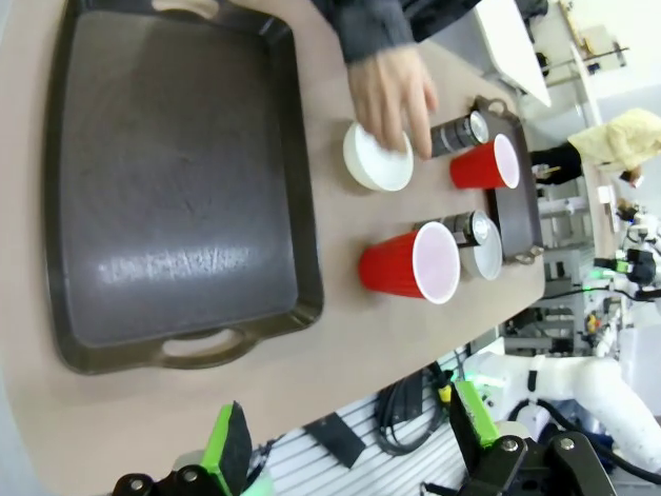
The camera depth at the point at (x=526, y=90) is 1194 millimeters.
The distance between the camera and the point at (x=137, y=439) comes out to 305 millimeters.
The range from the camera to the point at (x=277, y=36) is 448 millimeters.
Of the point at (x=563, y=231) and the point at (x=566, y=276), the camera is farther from the point at (x=563, y=231).
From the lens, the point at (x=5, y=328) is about 236 millimeters away.
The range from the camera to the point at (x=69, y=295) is 284 millimeters.
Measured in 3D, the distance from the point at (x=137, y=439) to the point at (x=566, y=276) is 2336 millimeters.
